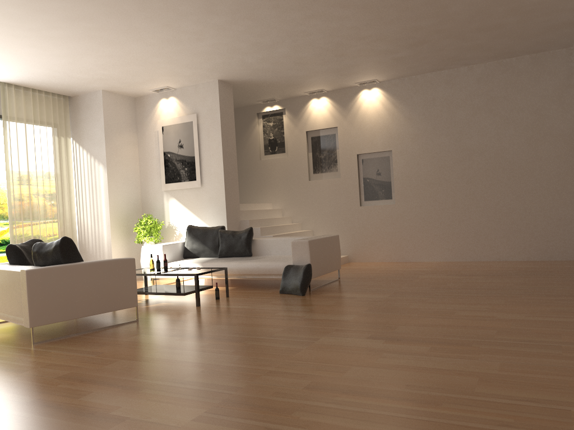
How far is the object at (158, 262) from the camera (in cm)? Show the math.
Edge pixels: (158, 254), (158, 271)
Real span ≈ 24.6 cm
Span in pixels = 271 − 254 = 17 px
Focal length ≈ 500 px
Distance from the camera = focal length × real span / span in pixels = 500 × 24.6 / 17 = 723.5 cm
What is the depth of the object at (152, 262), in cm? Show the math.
Edge pixels: (151, 254), (152, 271)
Real span ≈ 25.6 cm
Span in pixels = √((152 − 151)² + (271 − 254)²) = 17 px
Distance from the camera = focal length × real span / span in pixels = 500 × 25.6 / 17 = 752.9 cm
